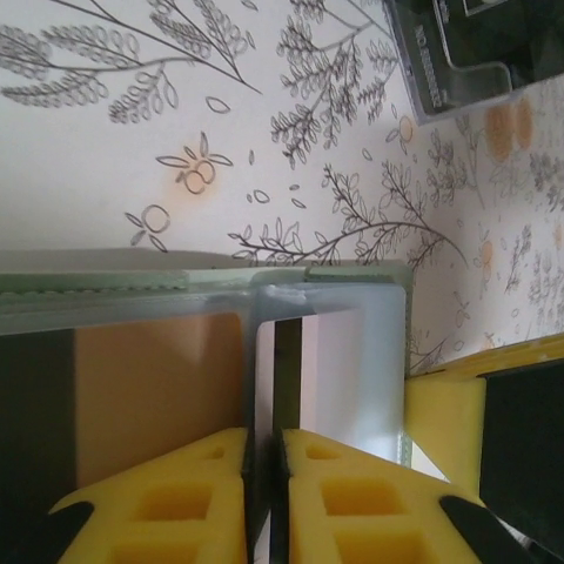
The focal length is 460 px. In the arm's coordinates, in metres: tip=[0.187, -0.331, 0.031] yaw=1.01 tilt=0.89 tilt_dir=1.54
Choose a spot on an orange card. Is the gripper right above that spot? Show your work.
Orange card: at (154, 388)
Spot straight below the gripper: (243, 441)
Offset right in the picture: about -0.017 m
Offset up in the picture: about 0.014 m
Picture right, in the arm's axes = (cos(yaw), sin(yaw)) = (cos(1.01), sin(1.01)) = (0.532, 0.847)
Picture up, in the arm's axes = (-sin(yaw), cos(yaw)) = (-0.847, 0.532)
Move = offset right * picture right + offset up * picture up = -0.017 * (0.532, 0.847) + 0.014 * (-0.847, 0.532) = (-0.021, -0.007) m
Target = tip + move = (0.187, -0.331) + (-0.021, -0.007) = (0.166, -0.338) m
Length of the move = sqrt((-0.021)^2 + (-0.007)^2) = 0.022 m
Lined up (within 0.02 m)? 0.022 >= 0.02, so no
